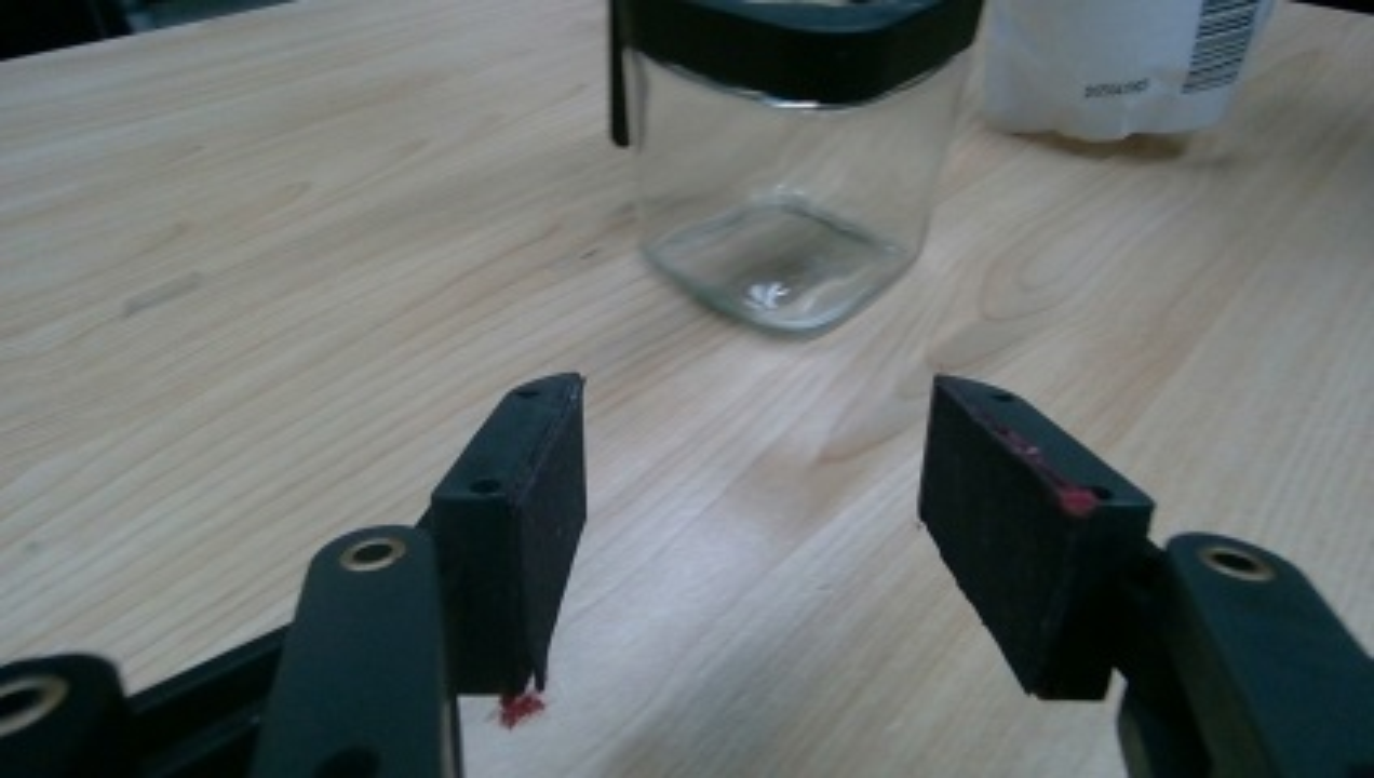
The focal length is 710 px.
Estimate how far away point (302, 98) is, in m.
0.321
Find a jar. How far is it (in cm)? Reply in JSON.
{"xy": [785, 102], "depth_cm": 14.9}
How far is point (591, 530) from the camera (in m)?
0.151
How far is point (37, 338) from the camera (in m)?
0.199
